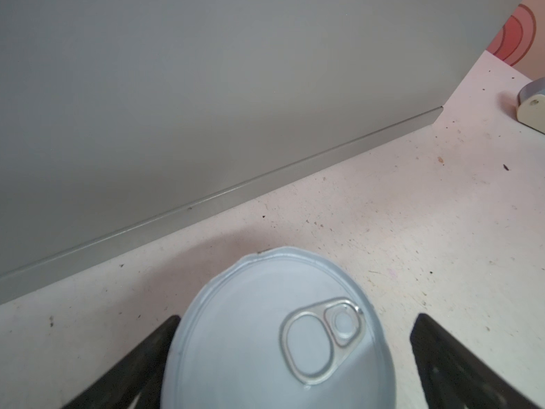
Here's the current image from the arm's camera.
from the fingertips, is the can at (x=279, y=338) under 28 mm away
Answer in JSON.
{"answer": true}
